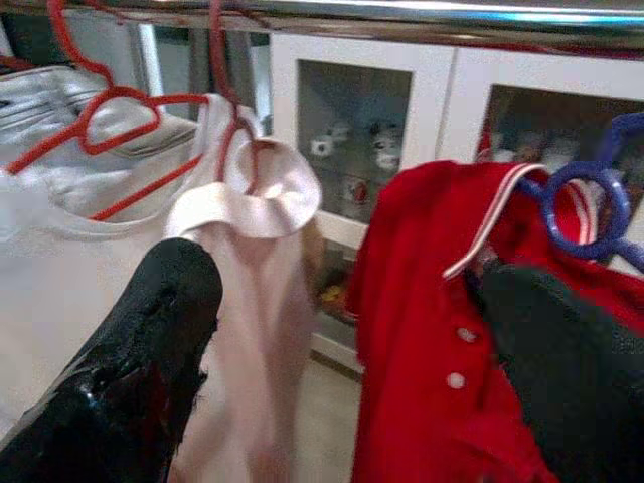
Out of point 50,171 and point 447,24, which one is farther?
point 50,171

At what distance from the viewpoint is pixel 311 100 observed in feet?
2.72

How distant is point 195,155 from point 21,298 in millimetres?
177

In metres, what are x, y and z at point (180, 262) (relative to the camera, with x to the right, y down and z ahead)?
(-0.031, 0.006, 0.090)

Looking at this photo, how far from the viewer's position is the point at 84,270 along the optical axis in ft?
0.98

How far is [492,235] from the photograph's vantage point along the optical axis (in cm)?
23.0

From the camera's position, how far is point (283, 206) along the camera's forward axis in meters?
0.29

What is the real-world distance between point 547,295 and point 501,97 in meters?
0.65

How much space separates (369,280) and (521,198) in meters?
0.20

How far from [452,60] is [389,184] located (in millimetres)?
382

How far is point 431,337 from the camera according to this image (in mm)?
300

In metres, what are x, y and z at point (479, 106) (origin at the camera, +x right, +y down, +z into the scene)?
(0.246, -0.203, 0.632)

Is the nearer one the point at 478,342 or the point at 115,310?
the point at 115,310

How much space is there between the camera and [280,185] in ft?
1.01

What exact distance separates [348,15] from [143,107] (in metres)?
0.27

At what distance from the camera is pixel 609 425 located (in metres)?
0.06

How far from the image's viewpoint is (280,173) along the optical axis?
0.31 meters

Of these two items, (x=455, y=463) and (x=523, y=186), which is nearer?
(x=523, y=186)

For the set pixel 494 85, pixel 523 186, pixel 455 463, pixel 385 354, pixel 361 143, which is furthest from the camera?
pixel 361 143

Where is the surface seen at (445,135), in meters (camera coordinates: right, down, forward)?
(0.206, -0.169, 0.677)

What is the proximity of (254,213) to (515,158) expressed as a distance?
0.61 m

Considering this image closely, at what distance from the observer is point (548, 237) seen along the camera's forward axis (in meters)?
0.20

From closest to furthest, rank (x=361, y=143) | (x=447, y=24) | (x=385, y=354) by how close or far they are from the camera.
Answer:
(x=447, y=24) → (x=385, y=354) → (x=361, y=143)
